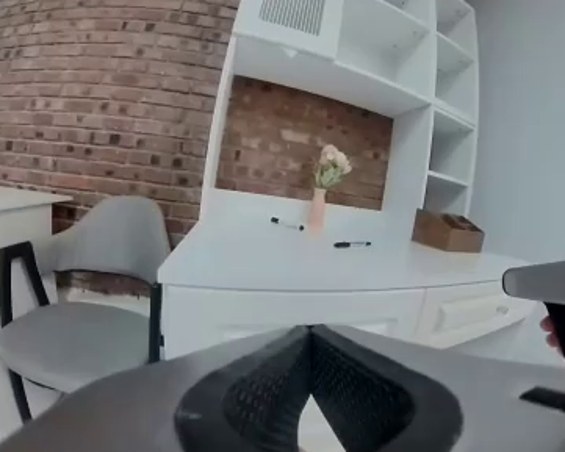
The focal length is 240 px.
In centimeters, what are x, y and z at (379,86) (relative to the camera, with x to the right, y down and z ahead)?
(32.1, -46.9, 67.4)

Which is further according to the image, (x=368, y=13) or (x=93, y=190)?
(x=93, y=190)

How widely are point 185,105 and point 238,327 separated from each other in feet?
2.754

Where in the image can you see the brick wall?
(100, 49)

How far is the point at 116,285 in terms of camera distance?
0.865 meters

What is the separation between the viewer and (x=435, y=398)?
4.9cm

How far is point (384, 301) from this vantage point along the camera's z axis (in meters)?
0.330

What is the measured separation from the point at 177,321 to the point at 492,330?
692mm

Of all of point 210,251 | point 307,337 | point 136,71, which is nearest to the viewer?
point 307,337

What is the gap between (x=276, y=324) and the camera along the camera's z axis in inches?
11.73

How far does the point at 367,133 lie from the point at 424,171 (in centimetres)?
35.9

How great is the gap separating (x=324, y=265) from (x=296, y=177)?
2.013 ft

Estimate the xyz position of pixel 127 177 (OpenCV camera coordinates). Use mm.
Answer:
(-589, -175, 808)

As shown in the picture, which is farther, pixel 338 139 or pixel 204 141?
pixel 338 139

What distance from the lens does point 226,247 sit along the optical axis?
1.310 feet

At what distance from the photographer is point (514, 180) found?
2.817 feet

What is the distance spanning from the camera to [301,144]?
922 mm

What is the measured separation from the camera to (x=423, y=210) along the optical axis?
0.709 m
